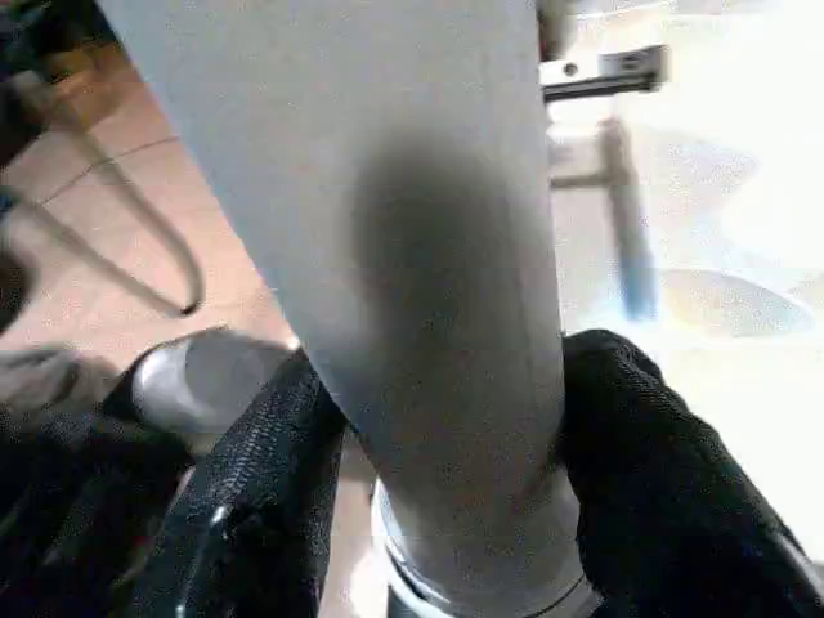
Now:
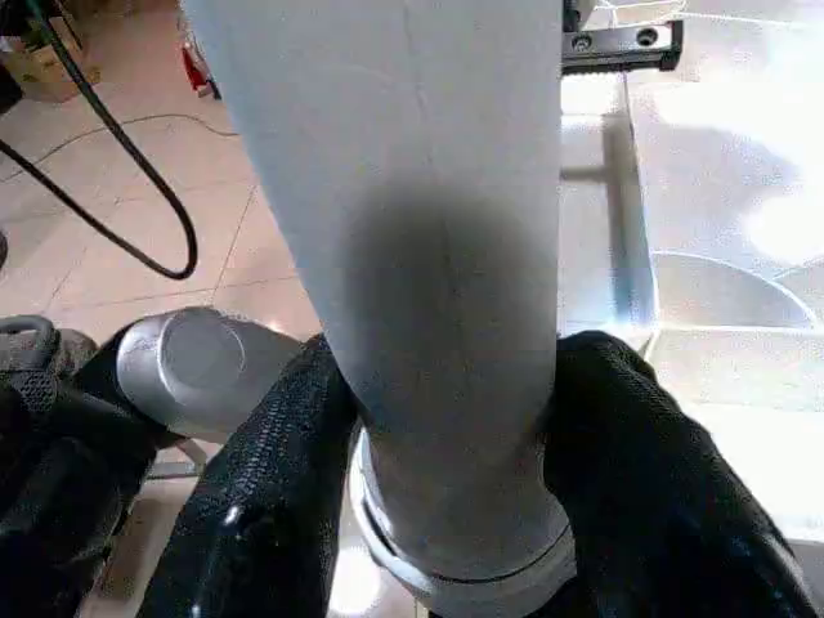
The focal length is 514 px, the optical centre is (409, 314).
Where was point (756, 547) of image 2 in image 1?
on the gripper
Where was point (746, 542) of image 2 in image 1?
on the gripper
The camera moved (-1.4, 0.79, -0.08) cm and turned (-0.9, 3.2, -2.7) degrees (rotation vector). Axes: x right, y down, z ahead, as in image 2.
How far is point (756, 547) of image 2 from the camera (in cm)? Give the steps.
Same point in image 1: it moves with the camera, so can't triangulate
Depth by eye ≈ 5.5 cm
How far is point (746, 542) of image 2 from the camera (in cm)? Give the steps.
Same point in image 1: it moves with the camera, so can't triangulate
Depth by eye ≈ 5.6 cm
